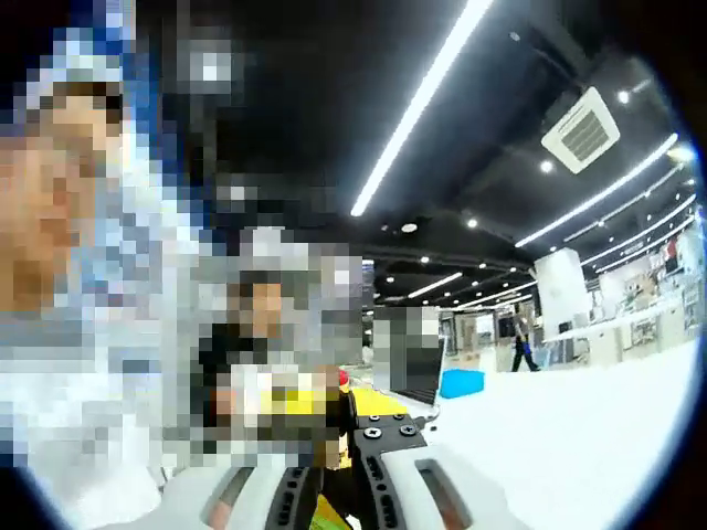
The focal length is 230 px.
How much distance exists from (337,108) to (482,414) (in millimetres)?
2279

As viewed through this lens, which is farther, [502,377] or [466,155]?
[466,155]

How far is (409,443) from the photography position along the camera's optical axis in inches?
2.48

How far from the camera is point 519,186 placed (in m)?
2.417

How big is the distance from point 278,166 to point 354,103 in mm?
1082

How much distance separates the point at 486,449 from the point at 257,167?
2.790 metres

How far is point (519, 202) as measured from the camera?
2737 millimetres

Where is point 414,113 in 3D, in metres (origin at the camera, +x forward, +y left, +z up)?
(1.439, -0.568, 1.289)

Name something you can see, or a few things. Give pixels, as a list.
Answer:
- worktop [574, 431]

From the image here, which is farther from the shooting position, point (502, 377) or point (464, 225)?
point (464, 225)

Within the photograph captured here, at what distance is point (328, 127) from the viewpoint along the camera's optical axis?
1872 mm

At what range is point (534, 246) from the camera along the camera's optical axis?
394.0 cm

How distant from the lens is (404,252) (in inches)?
164.56

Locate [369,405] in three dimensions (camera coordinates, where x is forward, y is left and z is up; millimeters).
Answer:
(91, -12, -57)

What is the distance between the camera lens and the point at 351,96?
61.31 inches

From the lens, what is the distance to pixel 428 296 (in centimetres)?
570.6

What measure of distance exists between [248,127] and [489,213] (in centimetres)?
353.2

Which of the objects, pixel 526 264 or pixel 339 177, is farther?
pixel 526 264
